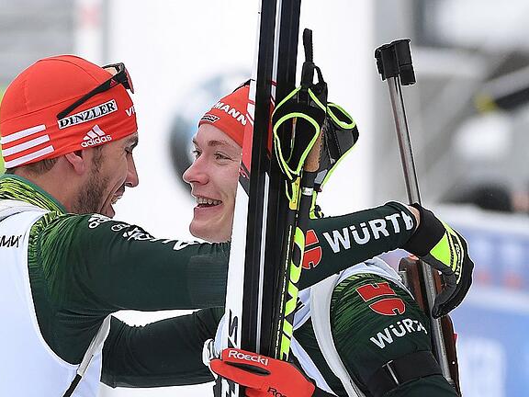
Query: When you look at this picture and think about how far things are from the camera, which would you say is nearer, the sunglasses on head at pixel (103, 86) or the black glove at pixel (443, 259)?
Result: The black glove
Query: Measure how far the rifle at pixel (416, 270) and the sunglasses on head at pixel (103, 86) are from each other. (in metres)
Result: Approx. 0.60 m
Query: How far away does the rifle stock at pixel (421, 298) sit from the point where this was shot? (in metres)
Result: Approx. 2.51 m
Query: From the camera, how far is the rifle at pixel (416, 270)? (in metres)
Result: Approx. 2.53 m
